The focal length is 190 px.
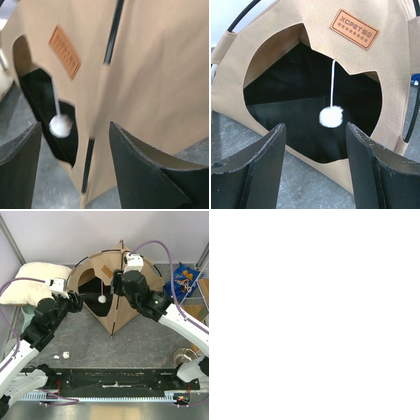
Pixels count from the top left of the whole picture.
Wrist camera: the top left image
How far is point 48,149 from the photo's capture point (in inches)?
18.63

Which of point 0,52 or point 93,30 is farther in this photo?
point 0,52

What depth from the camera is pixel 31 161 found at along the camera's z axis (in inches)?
4.47

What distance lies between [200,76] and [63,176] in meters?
0.360

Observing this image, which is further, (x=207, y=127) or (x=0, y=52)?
(x=0, y=52)

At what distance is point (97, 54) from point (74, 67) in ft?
0.137

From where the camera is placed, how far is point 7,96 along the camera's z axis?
53.4 cm

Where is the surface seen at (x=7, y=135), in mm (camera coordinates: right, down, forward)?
(-271, 87, 492)

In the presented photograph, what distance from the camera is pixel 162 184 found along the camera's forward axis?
63 millimetres

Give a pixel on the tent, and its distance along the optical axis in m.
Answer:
(177, 78), 0.249 m

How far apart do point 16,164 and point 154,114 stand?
23.2 cm

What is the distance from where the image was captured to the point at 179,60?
0.229m

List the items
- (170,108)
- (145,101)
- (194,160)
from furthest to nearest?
(194,160) → (170,108) → (145,101)

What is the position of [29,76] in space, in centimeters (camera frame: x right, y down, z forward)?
(-22.4, -8.3, 53.5)

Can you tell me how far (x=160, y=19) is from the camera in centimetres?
19.5

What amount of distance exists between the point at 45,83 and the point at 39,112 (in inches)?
3.40

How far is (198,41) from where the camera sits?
8.67 inches

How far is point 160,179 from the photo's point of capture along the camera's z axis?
0.064 m
